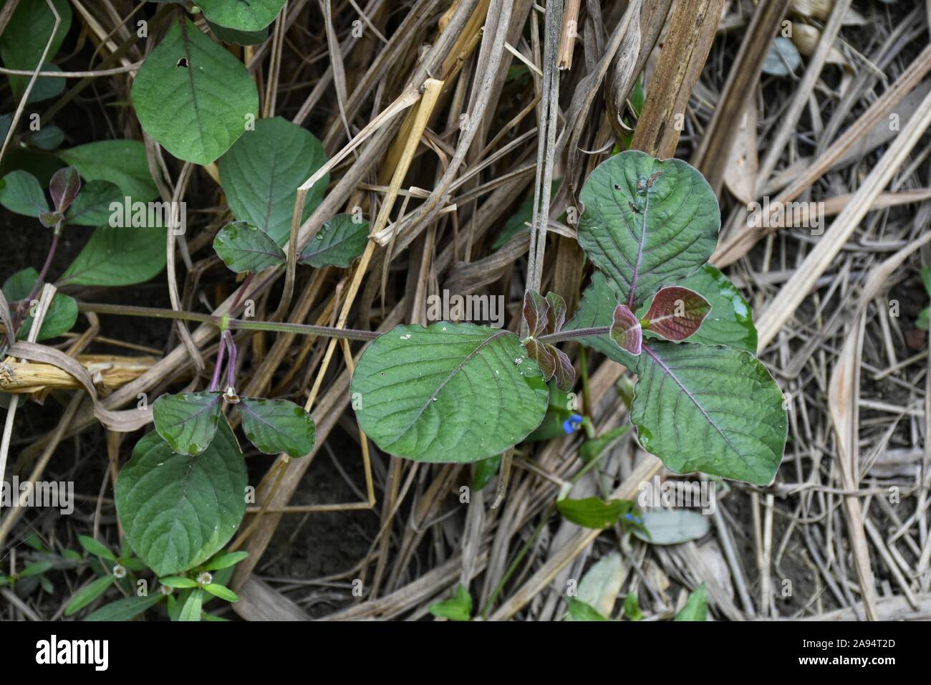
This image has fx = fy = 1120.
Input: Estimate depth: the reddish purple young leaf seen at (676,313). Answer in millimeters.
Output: 337 millimeters
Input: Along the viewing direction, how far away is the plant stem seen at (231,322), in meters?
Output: 0.382 meters
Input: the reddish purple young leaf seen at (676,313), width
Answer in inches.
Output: 0.6 inches
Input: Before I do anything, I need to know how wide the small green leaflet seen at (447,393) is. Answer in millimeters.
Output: 40 millimeters
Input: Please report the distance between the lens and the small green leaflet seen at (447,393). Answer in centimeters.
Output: 32.5 centimeters
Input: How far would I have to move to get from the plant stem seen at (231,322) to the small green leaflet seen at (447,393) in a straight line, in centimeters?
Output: 9.7 centimeters
